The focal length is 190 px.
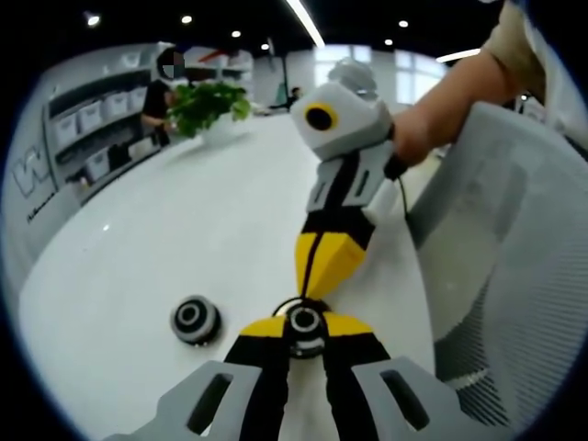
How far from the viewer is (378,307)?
0.469ft

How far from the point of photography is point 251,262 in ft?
0.635

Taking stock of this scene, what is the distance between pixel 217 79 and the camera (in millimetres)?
2446

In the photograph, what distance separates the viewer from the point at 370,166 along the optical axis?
0.449 ft

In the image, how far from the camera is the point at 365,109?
0.123 m

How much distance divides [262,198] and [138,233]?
231mm

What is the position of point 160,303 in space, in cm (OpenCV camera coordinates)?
(-14.3, 7.9, 14.9)

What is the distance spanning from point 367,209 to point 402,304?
91 millimetres

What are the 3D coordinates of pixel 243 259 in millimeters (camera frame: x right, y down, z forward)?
(-62, 36, 197)

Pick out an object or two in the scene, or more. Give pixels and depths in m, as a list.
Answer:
- metal wheel [305,326]: 0.114 m

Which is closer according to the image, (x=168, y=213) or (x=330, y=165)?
(x=330, y=165)

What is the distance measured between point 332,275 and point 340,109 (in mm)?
120

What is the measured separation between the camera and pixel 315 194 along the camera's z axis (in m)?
0.174

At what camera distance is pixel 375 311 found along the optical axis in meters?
0.140

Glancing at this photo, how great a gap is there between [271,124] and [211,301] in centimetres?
110.9

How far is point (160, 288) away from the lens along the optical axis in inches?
6.47

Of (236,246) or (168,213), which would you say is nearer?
(236,246)

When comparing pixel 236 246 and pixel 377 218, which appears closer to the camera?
pixel 377 218
